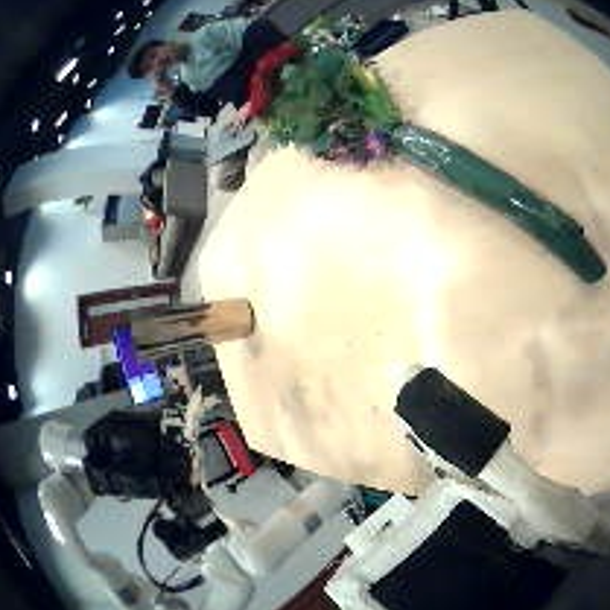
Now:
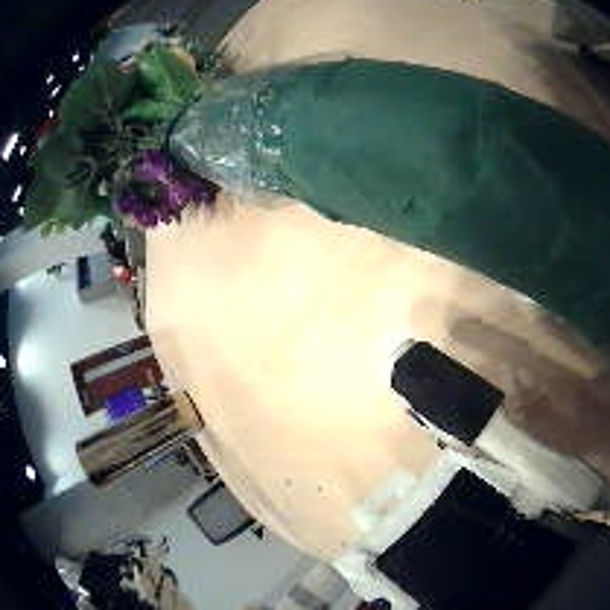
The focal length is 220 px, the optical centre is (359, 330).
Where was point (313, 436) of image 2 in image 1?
[397, 287]
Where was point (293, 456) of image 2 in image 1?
[370, 313]
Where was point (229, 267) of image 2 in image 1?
[369, 197]
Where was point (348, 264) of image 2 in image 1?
[442, 203]
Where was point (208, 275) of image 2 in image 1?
[345, 200]
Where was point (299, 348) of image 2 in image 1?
[407, 236]
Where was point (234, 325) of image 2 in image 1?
[360, 227]
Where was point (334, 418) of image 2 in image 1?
[416, 270]
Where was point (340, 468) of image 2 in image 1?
[408, 307]
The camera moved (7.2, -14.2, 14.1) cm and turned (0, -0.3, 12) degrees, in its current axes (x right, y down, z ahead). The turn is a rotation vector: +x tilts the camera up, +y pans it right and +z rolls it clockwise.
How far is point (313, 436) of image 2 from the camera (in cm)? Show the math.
In image 1: (397, 287)
Lens distortion: too large to triangulate
Estimated depth ≈ 14.7 cm
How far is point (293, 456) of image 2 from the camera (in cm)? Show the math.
In image 1: (370, 313)
Lens distortion: too large to triangulate
Estimated depth ≈ 17.8 cm
